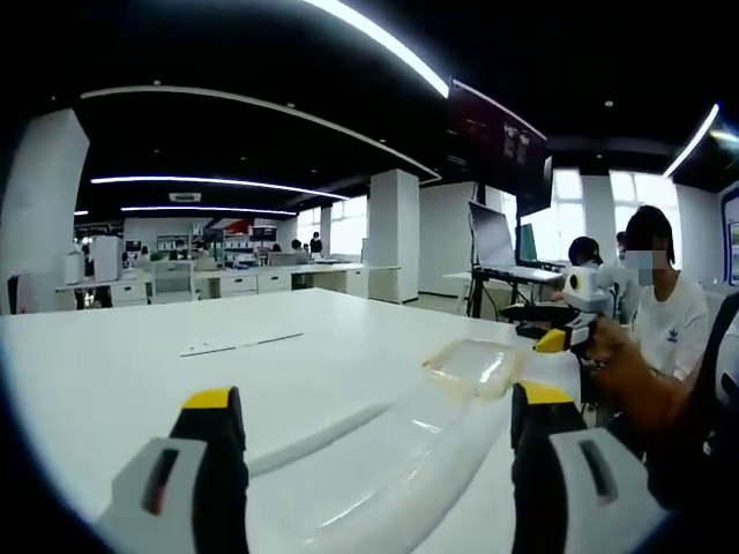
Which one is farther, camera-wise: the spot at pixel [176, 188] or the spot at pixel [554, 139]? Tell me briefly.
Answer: The spot at pixel [176, 188], I'd say.
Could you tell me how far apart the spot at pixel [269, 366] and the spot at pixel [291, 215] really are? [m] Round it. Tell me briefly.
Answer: approx 6.0 metres
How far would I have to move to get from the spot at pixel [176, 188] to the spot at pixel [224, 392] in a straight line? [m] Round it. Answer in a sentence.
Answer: I'd say 6.3 metres.
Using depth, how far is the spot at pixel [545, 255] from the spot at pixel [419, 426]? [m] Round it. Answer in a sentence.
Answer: I get 4.5 metres.
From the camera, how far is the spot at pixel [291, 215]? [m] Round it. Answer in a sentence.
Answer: That's 5.8 metres.
